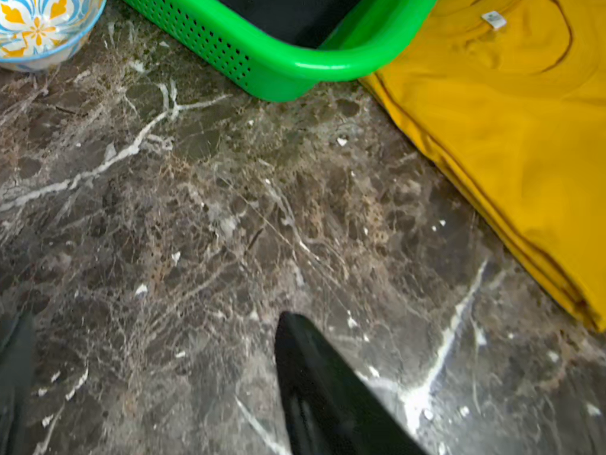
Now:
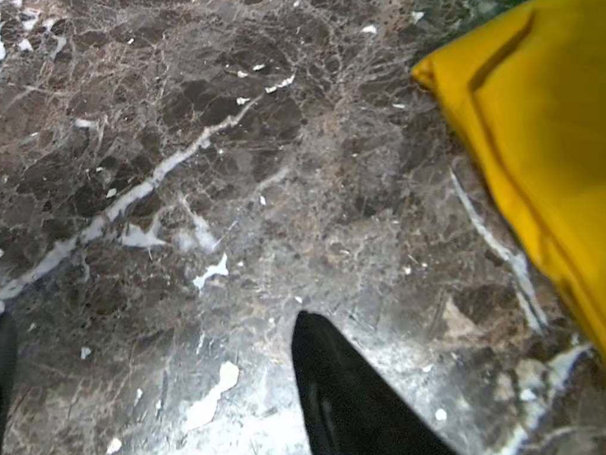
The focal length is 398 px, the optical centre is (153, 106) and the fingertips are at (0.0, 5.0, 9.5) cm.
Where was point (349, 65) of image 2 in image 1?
[132, 334]
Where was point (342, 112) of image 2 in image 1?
[135, 387]
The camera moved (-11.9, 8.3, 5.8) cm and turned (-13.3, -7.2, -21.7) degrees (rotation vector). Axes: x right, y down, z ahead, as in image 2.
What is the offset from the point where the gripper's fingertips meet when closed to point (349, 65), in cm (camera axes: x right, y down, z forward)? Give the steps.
Match in image 1: (132, 334)
Lens distortion: small
Corrected for the turn = (132, 334) rotated by (13.3, 7.2, 21.7) degrees = (122, 212)
Parallax in x = 122 - 349 = -227 px
Pixels from centre = 122 - 153 = -31 px
Depth = (focal length * move right - pixels from centre * move ahead) / parallax = (398 * (-11.9) - (-31) * 5.8) / (-227) = (-4736.2 - (-179.8)) / (-227) = -4556.4 / (-227) = 20.1 cm
Right of the camera ≈ 9.9 cm
Down from the camera ≈ -1.9 cm
From the fingertips = (right, down, depth) - fingertips = (9.9, -1.9, 20.1) - (0.0, 5.0, 9.5) = (9.9, -6.9, 10.6) cm
Would the fingertips close on that exact spot? no
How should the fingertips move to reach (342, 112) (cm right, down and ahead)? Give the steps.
Match in image 1: (135, 387)
Lens distortion: small
Corrected for the turn = (135, 387) rotated by (13.3, 7.2, 21.7) degrees = (109, 252)
Parallax in x = 109 - 342 = -233 px
Pixels from centre = 109 - 153 = -44 px
Depth = (focal length * move right - pixels from centre * move ahead) / parallax = (398 * (-11.9) - (-44) * 5.8) / (-233) = (-4736.2 - (-255.2)) / (-233) = -4481 / (-233) = 19.2 cm
Right of the camera = (x - centre x) * depth / focal length = (342 - 153) * 19.2 / 398 = 9.1 cm
Down from the camera = (y - centre y) * depth / focal length = (112 - 106) * 19.2 / 398 = 0.3 cm
From the fingertips = (right, down, depth) - fingertips = (9.1, 0.3, 19.2) - (0.0, 5.0, 9.5) = (9.1, -4.7, 9.7) cm
Would the fingertips close on that exact spot? no
